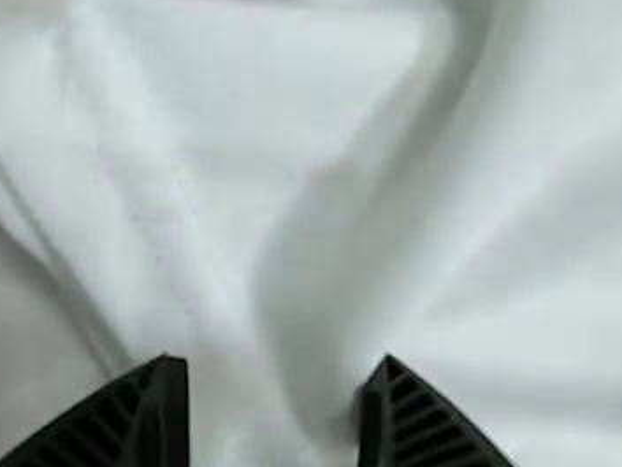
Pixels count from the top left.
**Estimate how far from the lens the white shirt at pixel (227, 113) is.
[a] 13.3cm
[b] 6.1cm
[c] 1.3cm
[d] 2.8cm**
a

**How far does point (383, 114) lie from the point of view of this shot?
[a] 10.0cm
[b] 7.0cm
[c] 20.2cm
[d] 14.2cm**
d

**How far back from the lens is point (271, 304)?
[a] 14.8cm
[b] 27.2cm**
a

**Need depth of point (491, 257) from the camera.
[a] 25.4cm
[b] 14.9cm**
b

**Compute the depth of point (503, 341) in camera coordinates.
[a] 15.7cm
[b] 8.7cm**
a

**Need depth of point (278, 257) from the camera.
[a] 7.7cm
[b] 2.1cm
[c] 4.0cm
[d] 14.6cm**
d

